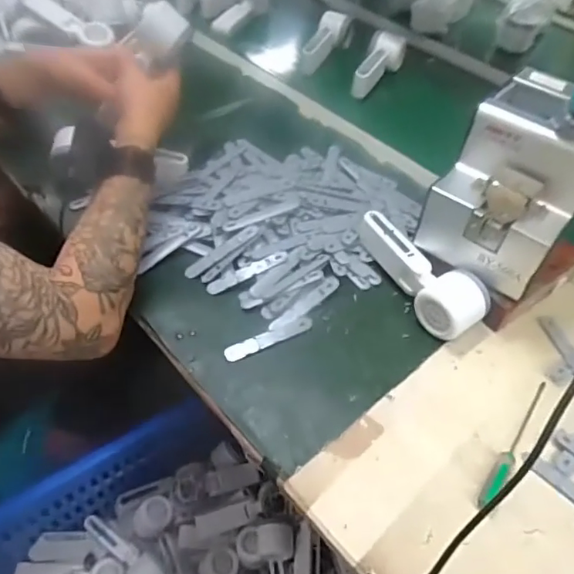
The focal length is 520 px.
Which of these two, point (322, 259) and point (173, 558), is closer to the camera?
point (322, 259)

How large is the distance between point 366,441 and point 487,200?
24.6cm

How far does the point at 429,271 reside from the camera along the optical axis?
0.537m

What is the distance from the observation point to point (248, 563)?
0.820m

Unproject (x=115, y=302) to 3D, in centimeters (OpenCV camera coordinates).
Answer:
(-16.2, 1.5, 49.3)

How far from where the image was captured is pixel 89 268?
476 millimetres

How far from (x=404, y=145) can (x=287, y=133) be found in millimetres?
215

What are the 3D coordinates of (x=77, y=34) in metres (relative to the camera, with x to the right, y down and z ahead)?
(-0.317, -0.383, 0.791)

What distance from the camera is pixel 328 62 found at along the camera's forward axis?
0.901m

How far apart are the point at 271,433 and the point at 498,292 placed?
26.1cm

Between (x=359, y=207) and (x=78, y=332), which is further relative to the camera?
(x=359, y=207)

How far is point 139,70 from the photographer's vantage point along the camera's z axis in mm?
597

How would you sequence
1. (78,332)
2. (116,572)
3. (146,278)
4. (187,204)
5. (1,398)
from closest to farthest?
1. (78,332)
2. (146,278)
3. (187,204)
4. (1,398)
5. (116,572)

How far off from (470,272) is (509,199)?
0.282 feet

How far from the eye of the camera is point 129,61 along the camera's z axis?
1.976ft

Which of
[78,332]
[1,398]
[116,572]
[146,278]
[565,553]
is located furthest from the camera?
[116,572]

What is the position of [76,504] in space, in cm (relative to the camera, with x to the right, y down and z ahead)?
(-31.7, 32.7, 78.6)

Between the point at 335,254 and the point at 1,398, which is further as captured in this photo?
the point at 1,398

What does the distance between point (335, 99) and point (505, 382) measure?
565mm

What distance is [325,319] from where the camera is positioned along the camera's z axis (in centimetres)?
54.0

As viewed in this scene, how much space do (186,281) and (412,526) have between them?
1.058 ft

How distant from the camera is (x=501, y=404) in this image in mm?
487

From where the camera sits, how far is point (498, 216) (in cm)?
47.9
